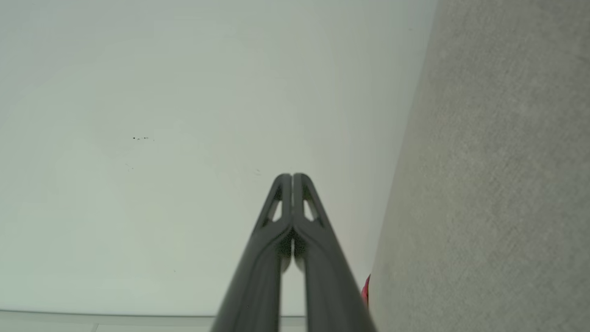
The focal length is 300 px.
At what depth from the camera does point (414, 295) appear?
1.087ft

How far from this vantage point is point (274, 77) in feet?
1.806

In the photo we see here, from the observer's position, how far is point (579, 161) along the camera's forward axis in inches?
5.50

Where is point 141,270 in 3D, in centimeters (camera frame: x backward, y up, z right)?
(-78.9, -28.4, -41.7)

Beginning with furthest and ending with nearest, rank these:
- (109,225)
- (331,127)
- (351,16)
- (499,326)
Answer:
(109,225) > (331,127) > (351,16) > (499,326)

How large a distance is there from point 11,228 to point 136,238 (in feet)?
1.042

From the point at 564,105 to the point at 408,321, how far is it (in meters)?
0.295

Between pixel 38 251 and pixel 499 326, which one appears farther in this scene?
pixel 38 251

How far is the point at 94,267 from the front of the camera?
77.9cm

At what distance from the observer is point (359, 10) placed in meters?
0.490

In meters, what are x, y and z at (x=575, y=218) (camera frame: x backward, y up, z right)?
(-0.142, -0.026, 0.137)

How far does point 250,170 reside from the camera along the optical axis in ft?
2.119

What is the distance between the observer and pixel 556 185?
0.501 ft

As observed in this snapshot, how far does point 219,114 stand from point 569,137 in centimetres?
53.0

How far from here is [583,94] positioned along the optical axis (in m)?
0.137

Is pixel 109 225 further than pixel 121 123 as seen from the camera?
Yes

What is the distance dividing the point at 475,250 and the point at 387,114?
404mm

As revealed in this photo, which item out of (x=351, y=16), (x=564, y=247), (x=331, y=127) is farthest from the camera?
(x=331, y=127)

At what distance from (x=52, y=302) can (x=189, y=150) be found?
72.2cm

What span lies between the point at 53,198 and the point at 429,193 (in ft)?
2.574

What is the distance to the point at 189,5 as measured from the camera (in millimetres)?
489

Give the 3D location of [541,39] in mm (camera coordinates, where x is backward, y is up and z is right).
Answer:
(-161, 70, 136)
